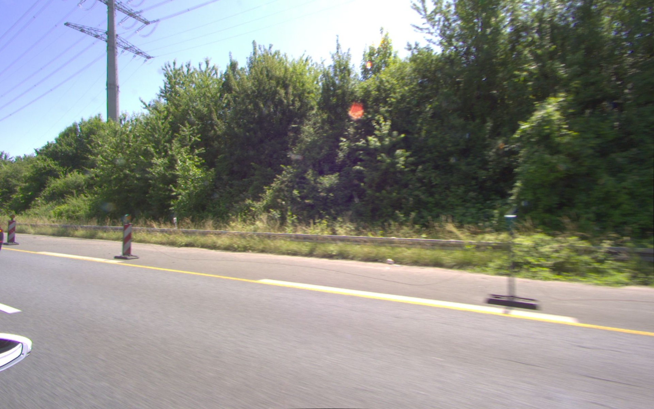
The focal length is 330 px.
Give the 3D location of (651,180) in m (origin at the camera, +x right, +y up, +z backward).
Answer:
(9.74, 0.89, -10.04)

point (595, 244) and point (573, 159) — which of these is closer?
point (595, 244)

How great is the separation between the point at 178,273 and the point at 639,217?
13.4 meters

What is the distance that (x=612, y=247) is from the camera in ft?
27.3

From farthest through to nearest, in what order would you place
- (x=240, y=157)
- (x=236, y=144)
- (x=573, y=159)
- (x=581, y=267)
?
(x=236, y=144)
(x=240, y=157)
(x=573, y=159)
(x=581, y=267)

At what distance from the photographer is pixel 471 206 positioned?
1315 centimetres

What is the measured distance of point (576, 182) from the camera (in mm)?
12133

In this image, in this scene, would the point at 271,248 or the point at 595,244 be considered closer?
the point at 595,244

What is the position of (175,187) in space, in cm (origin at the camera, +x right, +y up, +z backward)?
(-1090, 162, -2405)

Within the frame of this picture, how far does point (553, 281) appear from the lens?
799 cm

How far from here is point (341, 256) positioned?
38.6 ft

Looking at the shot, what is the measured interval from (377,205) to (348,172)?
3.16 meters

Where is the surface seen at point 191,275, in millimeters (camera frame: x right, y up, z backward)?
(-3410, -1565, -8376)

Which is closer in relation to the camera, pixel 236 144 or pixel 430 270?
pixel 430 270

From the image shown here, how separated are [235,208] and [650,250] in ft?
55.5

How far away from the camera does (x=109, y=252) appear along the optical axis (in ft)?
43.4

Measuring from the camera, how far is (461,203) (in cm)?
1358

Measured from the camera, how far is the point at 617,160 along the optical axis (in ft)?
36.9

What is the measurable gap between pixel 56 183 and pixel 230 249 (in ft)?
105

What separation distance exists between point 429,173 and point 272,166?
34.3ft

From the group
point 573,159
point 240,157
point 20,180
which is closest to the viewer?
point 573,159

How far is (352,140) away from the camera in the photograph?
61.5 feet

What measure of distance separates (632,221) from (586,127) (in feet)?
11.6
